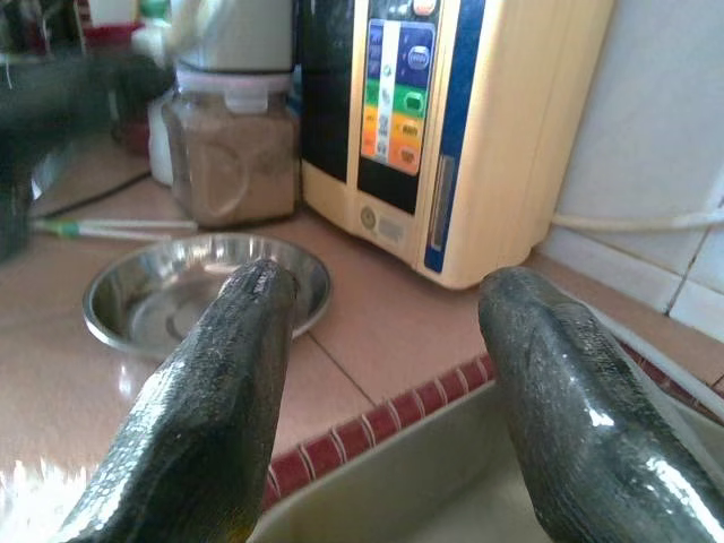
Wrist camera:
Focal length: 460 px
Can you tell how far the brown-filled jar at (232, 153) is from the camera? Answer in cm.
42.4

Determine the distance from the dish at (204, 290) to the brown-filled jar at (232, 153). Answer in cm.
14.3

When you look at this picture and think about how far things are from the camera, which would you say is nearer, the surface at (511, 78) or the surface at (640, 328)?
surface at (511, 78)

The dish at (204, 290): more than 18 centimetres from the lens or not? True or false?
True

